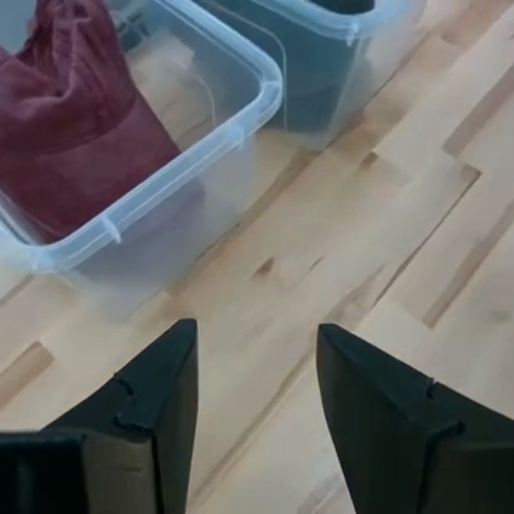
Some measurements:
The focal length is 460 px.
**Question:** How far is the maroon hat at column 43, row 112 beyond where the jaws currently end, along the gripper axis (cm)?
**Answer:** Estimated 21.9 centimetres.

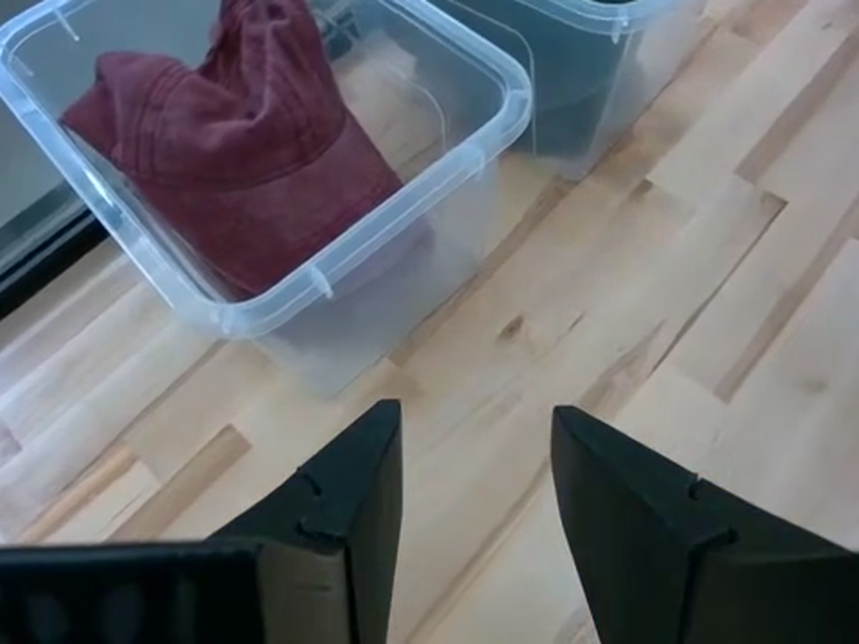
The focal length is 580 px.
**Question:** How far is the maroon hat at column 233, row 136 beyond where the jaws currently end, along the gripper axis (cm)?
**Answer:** Estimated 22.2 centimetres.

